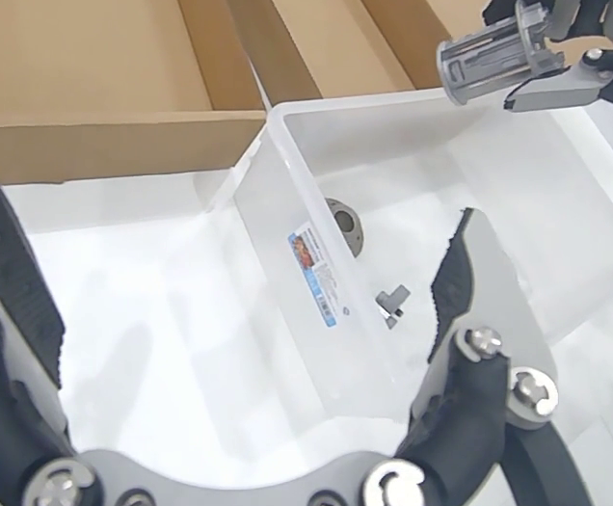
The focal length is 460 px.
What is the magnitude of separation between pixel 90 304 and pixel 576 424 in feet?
1.35

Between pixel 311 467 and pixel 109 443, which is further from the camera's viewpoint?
pixel 311 467

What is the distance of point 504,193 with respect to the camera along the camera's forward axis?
0.49m

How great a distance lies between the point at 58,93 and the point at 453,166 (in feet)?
1.28

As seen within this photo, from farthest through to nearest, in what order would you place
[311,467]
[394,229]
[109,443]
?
[394,229] → [311,467] → [109,443]

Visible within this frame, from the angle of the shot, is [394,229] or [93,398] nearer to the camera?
[93,398]

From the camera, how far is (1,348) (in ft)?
0.24

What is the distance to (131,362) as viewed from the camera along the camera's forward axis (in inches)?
10.93

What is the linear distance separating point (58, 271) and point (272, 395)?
0.528ft

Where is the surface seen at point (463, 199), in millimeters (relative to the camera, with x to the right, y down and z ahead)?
(154, -55, 494)

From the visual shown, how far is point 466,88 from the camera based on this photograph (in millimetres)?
315

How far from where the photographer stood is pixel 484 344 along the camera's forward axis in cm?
9.1

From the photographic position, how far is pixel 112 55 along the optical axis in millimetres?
339

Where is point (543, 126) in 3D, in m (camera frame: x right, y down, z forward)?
(0.203, -0.110, 0.429)

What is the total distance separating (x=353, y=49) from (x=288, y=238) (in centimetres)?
29.6

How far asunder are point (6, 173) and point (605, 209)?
0.46 meters

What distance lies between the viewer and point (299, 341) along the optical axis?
1.106 ft

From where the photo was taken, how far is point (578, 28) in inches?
12.24

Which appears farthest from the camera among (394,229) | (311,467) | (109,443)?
(394,229)

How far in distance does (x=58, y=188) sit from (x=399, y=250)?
0.935ft

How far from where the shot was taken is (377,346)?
25.9 cm

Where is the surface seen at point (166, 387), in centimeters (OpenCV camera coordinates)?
(-8.5, 8.4, 28.4)
